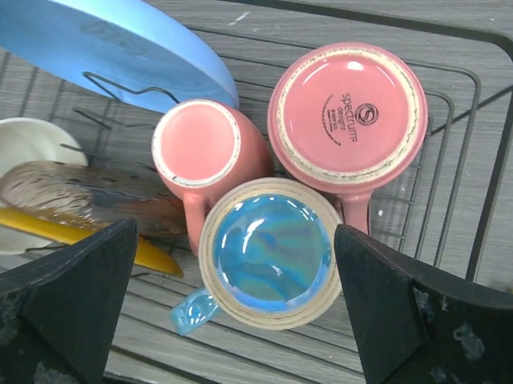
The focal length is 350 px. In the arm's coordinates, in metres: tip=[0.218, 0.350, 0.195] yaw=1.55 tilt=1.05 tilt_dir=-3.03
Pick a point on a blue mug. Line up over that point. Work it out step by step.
Blue mug: pixel (264, 250)
Going straight down, the gripper lands at: (253, 235)
Gap right in the image ≈ 0.006 m
Gap up in the image ≈ -0.008 m
Image right, in the arm's axes = (cos(yaw), sin(yaw)) = (cos(1.55), sin(1.55)) = (0.021, 1.000)
Image up, in the arm's axes = (-sin(yaw), cos(yaw)) = (-1.000, 0.021)
Move = gap right × image right + gap up × image up = 0.006 × (0.021, 1.000) + (-0.008) × (-1.000, 0.021) = (0.008, 0.006) m
New position = tip + move = (0.218, 0.350) + (0.008, 0.006) = (0.226, 0.356) m
Length of the move = √(0.008² + 0.006²) = 0.010 m
Already lined up (within 0.02 m)? 0.010 < 0.02, so yes
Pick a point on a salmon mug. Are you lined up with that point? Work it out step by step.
Salmon mug: pixel (347, 106)
Going straight down, the gripper lands at: (253, 235)
Gap right in the image ≈ 0.054 m
Gap up in the image ≈ 0.072 m
Image right, in the arm's axes = (cos(yaw), sin(yaw)) = (cos(1.55), sin(1.55)) = (0.021, 1.000)
Image up, in the arm's axes = (-sin(yaw), cos(yaw)) = (-1.000, 0.021)
Move = gap right × image right + gap up × image up = 0.054 × (0.021, 1.000) + 0.072 × (-1.000, 0.021) = (-0.071, 0.056) m
New position = tip + move = (0.218, 0.350) + (-0.071, 0.056) = (0.147, 0.406) m
Length of the move = √((-0.071)² + 0.056²) = 0.090 m
Lined up (within 0.02 m)? 0.090 ≥ 0.02, so no
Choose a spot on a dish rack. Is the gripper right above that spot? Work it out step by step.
Dish rack: pixel (227, 354)
Going straight down, the gripper lands at: (253, 235)
Gap right in the image ≈ -0.051 m
Gap up in the image ≈ -0.105 m
Image right, in the arm's axes = (cos(yaw), sin(yaw)) = (cos(1.55), sin(1.55)) = (0.021, 1.000)
Image up, in the arm's axes = (-sin(yaw), cos(yaw)) = (-1.000, 0.021)
Move = gap right × image right + gap up × image up = -0.051 × (0.021, 1.000) + (-0.105) × (-1.000, 0.021) = (0.104, -0.053) m
New position = tip + move = (0.218, 0.350) + (0.104, -0.053) = (0.322, 0.297) m
Length of the move = √(0.104² + (-0.053)²) = 0.117 m
Lined up (within 0.02 m)? 0.117 ≥ 0.02, so no
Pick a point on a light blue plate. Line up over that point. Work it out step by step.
Light blue plate: pixel (114, 39)
Going straight down, the gripper lands at: (253, 235)
Gap right in the image ≈ -0.111 m
Gap up in the image ≈ 0.150 m
Image right, in the arm's axes = (cos(yaw), sin(yaw)) = (cos(1.55), sin(1.55)) = (0.021, 1.000)
Image up, in the arm's axes = (-sin(yaw), cos(yaw)) = (-1.000, 0.021)
Move = gap right × image right + gap up × image up = -0.111 × (0.021, 1.000) + 0.150 × (-1.000, 0.021) = (-0.152, -0.108) m
New position = tip + move = (0.218, 0.350) + (-0.152, -0.108) = (0.066, 0.242) m
Length of the move = √((-0.152)² + (-0.108)²) = 0.186 m
Already lined up (within 0.02 m)? 0.186 ≥ 0.02, so no
